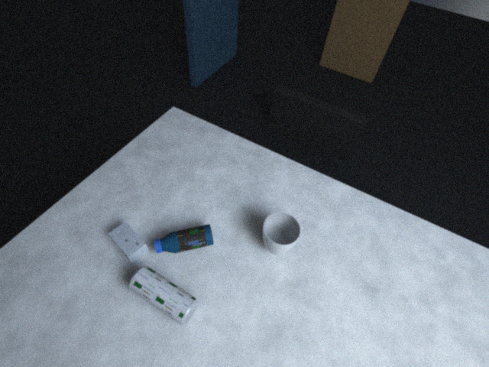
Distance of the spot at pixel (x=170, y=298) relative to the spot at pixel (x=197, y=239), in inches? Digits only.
5
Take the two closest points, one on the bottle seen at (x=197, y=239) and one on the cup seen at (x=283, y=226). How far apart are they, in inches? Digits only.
4
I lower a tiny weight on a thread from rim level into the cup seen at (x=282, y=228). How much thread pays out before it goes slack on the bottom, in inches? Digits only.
3
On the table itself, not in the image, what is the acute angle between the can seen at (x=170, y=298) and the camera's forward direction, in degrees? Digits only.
64
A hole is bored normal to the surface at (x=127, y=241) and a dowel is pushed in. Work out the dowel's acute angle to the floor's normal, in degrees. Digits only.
4
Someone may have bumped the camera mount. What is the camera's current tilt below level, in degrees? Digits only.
52
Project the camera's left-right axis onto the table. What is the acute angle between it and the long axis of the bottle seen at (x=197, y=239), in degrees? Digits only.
16
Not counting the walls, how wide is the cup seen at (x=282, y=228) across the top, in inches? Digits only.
3
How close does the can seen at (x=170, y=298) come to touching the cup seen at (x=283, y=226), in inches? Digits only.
7
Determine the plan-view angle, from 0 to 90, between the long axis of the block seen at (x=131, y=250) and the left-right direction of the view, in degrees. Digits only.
43
